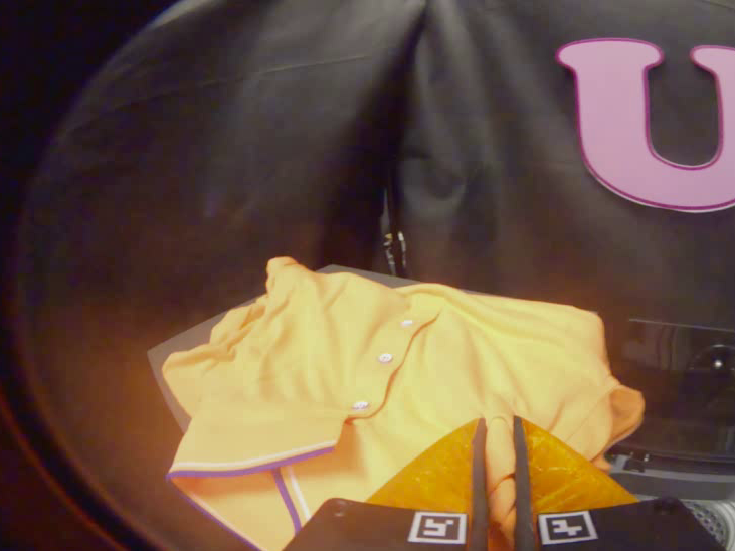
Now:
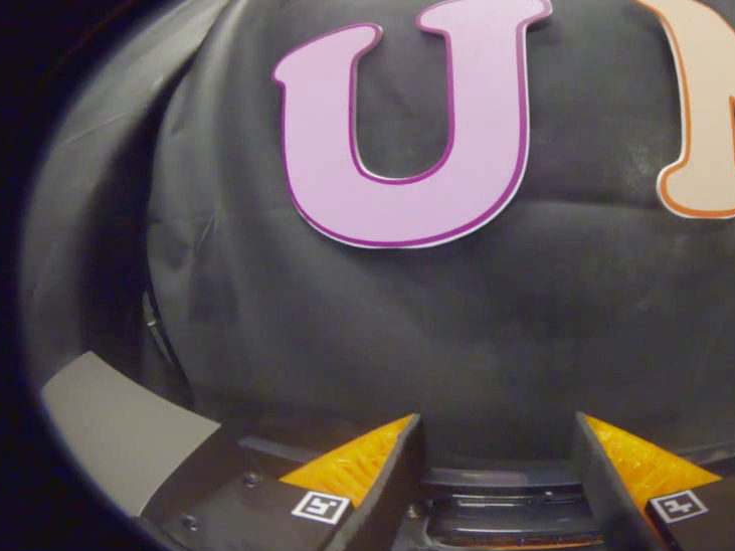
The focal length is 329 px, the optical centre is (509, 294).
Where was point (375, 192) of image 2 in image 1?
[661, 170]
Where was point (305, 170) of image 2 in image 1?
[598, 142]
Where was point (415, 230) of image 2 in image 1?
[685, 200]
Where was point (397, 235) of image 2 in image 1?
[671, 201]
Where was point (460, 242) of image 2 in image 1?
[712, 214]
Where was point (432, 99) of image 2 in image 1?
[706, 116]
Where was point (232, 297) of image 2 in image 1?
[492, 228]
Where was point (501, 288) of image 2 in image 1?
[733, 248]
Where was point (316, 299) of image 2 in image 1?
[588, 237]
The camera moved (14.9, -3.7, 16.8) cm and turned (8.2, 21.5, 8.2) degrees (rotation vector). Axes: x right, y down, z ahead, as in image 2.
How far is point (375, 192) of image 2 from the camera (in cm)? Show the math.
Same point in image 1: (661, 170)
Lens distortion: too large to triangulate
Depth by eye: about 28.4 cm
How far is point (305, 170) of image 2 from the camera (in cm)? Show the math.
Same point in image 1: (598, 142)
Lens distortion: too large to triangulate
Depth by eye: about 28.1 cm
